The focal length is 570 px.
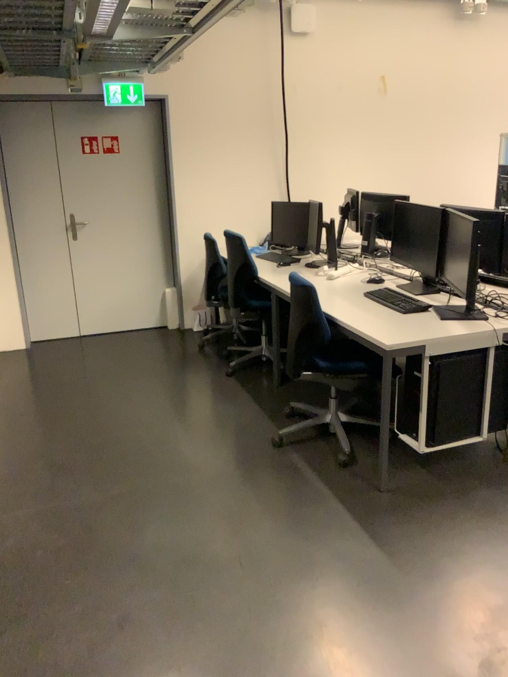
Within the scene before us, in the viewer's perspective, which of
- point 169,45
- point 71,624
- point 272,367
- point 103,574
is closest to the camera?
point 71,624

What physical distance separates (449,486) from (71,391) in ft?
8.27

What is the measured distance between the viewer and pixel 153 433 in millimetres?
3273

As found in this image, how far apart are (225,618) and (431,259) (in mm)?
2080

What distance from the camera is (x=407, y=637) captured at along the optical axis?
72.7 inches

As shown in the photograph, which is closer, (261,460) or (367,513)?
(367,513)

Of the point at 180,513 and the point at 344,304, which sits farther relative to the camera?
the point at 344,304

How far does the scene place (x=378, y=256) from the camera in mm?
4355

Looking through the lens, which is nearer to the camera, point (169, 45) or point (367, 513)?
point (367, 513)

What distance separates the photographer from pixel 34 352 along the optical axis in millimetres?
4723

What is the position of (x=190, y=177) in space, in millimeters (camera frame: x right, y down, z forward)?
(-542, -1337, 4922)

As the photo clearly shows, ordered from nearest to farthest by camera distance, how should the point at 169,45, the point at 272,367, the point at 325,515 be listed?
the point at 325,515 → the point at 169,45 → the point at 272,367

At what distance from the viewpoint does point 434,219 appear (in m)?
3.03

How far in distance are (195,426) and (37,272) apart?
242cm

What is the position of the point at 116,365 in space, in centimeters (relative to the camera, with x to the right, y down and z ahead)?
(-106, 26, 439)

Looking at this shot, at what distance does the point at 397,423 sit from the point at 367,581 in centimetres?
79

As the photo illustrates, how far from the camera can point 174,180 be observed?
192 inches

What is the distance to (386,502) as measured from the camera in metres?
2.56

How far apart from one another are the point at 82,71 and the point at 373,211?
2.36 m

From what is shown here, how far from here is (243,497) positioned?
2.65 m

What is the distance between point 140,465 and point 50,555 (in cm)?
73

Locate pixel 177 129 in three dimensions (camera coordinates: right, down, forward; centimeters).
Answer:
(-64, -170, 478)

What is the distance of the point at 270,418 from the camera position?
11.4 feet
